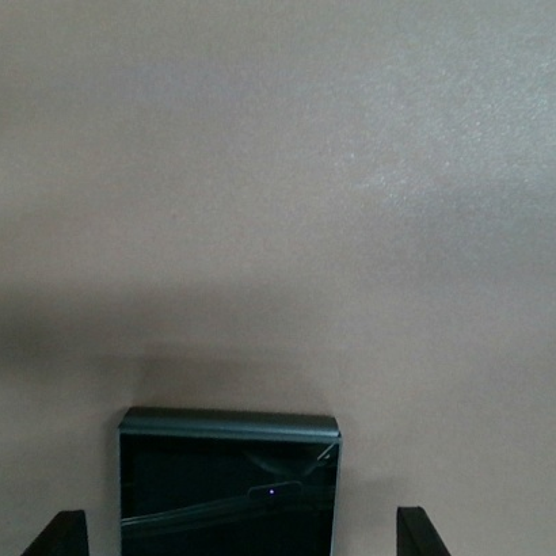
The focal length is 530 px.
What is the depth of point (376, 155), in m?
0.165
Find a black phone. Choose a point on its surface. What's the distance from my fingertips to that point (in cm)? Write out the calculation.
Where the fingertips would meet: pixel (242, 518), depth ≈ 16.4 cm
Black phone: pixel (229, 491), depth ≈ 16.8 cm
Forward = object depth - fingertip depth = 16.8 - 16.4 = 0.4 cm
Right of the fingertips ≈ -0.4 cm
Down from the fingertips ≈ -0.7 cm
Total distance = √(forward² + right² + down²) = √(0.4² + (-0.4)² + (-0.7)²) = 0.9 cm
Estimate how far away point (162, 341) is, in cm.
17.5
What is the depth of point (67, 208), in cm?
16.7
